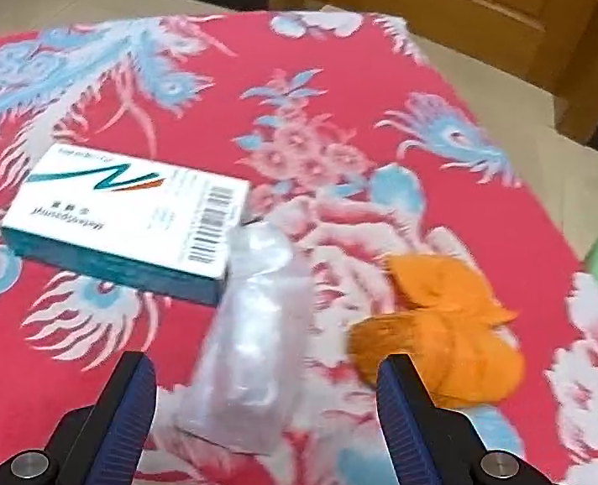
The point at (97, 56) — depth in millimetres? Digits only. 281
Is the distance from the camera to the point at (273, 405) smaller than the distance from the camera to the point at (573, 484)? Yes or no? yes
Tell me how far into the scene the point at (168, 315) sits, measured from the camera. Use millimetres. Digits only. 185
